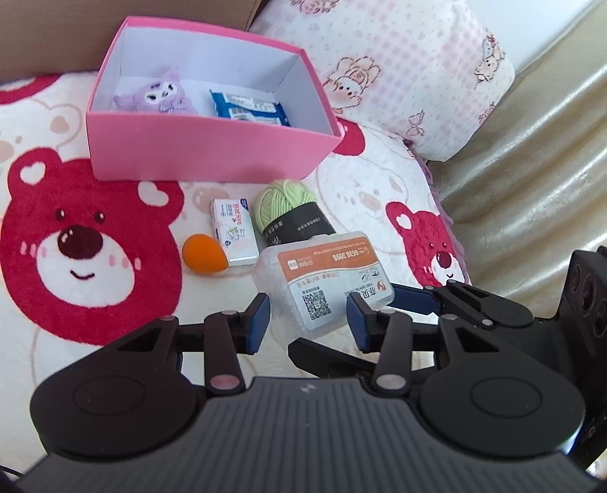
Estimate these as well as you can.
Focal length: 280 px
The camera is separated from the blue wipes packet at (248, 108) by 39.5 cm.
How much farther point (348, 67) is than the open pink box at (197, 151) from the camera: 17.1 cm.
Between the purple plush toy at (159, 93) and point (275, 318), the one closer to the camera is point (275, 318).
